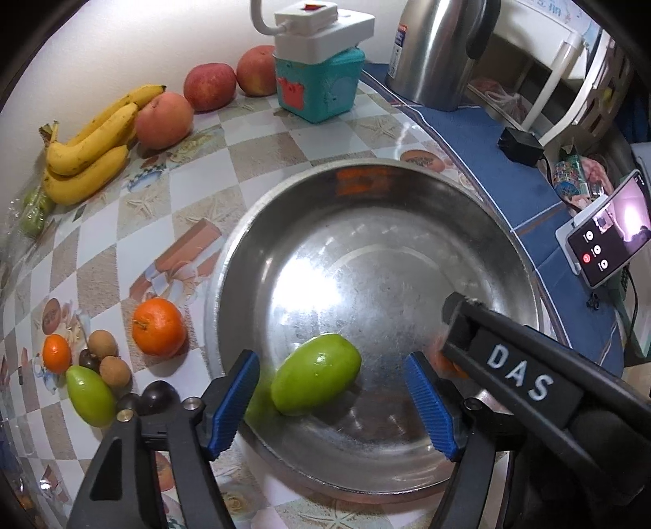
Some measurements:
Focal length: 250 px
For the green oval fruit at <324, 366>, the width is 0.033 m.
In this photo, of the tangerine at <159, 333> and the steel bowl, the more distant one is the steel bowl.
